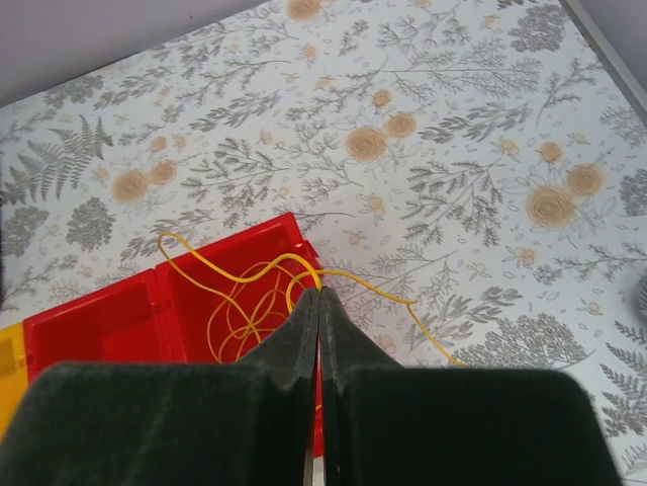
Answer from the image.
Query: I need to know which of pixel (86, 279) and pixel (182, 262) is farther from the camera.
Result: Pixel (86, 279).
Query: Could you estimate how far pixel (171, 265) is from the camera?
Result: The camera is 314 mm from pixel (171, 265).
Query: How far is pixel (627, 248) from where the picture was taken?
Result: It's about 337 mm away.
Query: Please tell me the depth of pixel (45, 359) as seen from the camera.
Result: 325 mm, roughly.
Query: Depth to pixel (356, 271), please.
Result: Around 369 mm.
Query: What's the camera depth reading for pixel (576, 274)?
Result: 337 mm from the camera.
